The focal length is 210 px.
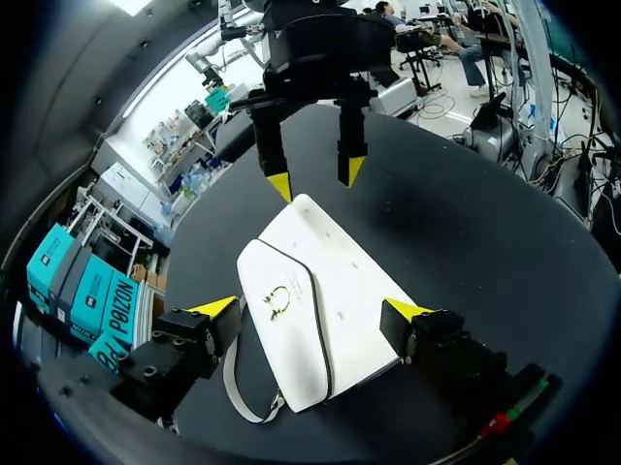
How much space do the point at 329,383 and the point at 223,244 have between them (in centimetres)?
34.8

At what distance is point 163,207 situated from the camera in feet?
11.513

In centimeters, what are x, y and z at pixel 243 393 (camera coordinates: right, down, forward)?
(-8.6, 20.9, 19.1)

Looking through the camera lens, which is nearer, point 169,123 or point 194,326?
point 194,326

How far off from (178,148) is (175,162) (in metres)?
0.491

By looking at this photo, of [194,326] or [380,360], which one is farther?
[380,360]

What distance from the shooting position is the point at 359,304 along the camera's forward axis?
140 millimetres

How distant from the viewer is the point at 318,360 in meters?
0.129

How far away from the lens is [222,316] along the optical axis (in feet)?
0.277

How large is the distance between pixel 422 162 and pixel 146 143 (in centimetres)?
573.6

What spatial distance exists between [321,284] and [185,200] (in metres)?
4.205

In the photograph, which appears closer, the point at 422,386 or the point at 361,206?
the point at 422,386

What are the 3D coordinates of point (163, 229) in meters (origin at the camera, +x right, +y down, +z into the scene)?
(-2.497, -0.026, 2.854)

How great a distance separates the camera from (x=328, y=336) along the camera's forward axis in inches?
5.47

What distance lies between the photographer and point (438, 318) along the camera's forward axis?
0.070 metres

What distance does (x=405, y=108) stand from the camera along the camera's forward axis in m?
1.445

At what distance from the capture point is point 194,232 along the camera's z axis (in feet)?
1.747

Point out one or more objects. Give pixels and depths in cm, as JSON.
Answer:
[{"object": "white bag", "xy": [311, 319], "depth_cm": 15.1}]
